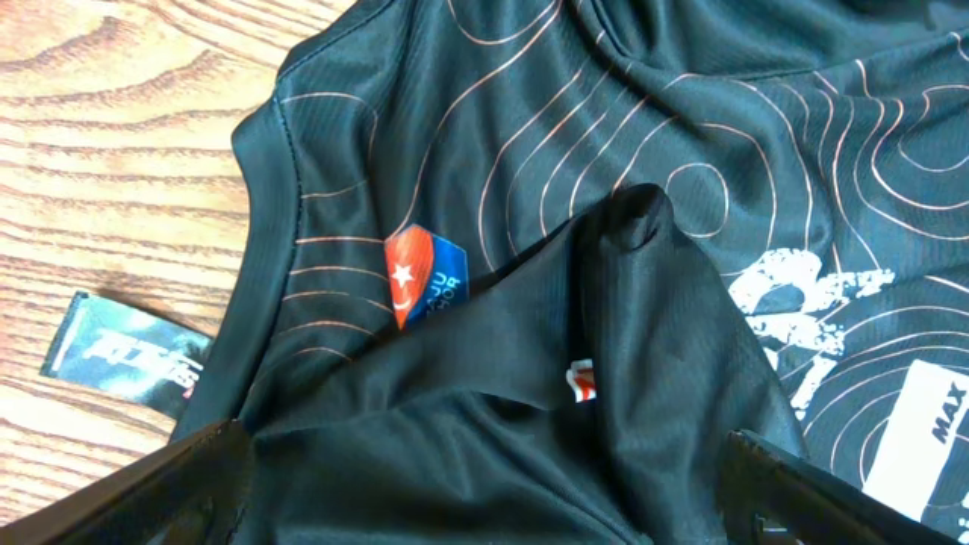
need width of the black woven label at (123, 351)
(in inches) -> I'd estimate 1.1 inches.
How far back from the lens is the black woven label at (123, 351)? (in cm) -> Maybe 15.3 centimetres.
